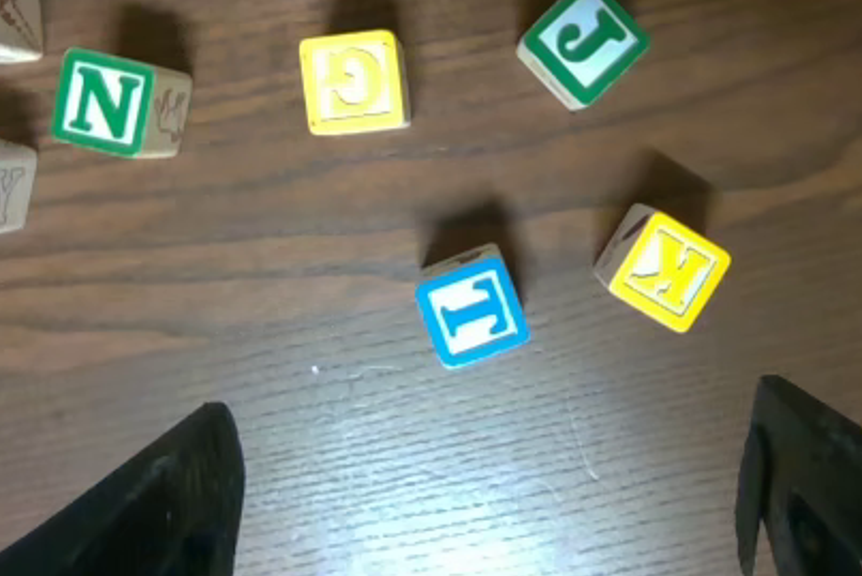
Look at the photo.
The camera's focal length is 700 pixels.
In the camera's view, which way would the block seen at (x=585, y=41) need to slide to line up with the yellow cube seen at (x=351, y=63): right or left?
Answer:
left
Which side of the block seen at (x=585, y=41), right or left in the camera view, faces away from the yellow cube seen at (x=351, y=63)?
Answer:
right
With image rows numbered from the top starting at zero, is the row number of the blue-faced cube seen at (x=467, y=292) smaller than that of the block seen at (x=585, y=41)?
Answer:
no
